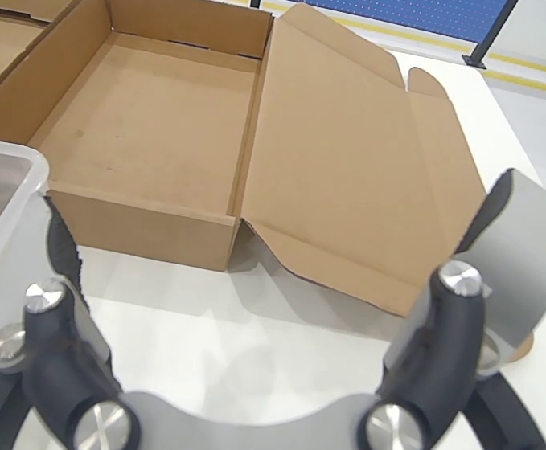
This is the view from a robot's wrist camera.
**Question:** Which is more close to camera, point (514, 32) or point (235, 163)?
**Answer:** Point (235, 163)

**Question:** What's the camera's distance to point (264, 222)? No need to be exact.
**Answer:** ~26cm

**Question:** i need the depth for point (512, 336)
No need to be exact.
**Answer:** ~8cm

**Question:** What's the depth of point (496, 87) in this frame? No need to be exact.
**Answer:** ~217cm

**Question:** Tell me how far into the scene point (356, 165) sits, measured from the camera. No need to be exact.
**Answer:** ~35cm

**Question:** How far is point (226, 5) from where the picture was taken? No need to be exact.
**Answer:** ~44cm

